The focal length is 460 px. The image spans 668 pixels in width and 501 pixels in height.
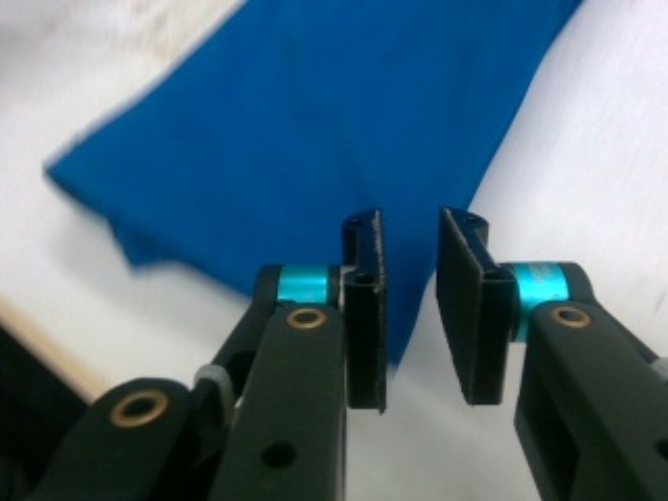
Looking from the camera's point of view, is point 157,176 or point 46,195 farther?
point 46,195

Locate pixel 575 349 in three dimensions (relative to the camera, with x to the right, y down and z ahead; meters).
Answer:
(0.034, 0.014, 0.061)

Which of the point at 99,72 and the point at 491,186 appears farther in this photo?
the point at 99,72

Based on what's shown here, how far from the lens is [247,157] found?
0.19 meters

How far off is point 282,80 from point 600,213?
0.465 ft

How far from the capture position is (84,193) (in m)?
0.20

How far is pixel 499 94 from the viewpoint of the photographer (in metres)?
0.16

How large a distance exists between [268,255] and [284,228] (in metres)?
0.01

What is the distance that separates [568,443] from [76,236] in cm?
20.6

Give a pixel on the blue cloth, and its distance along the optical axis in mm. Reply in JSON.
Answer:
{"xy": [341, 126], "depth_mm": 180}

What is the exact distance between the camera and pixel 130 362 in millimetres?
162

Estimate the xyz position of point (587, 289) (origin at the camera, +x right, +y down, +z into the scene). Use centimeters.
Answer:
(4.5, 0.7, 7.7)

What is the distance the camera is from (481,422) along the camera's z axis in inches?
4.61

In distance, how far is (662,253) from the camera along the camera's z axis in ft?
0.40

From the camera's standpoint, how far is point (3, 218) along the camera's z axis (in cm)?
22.7

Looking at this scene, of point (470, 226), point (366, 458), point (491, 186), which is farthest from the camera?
point (491, 186)

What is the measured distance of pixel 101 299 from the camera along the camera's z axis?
18.1cm

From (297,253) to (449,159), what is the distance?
0.206ft
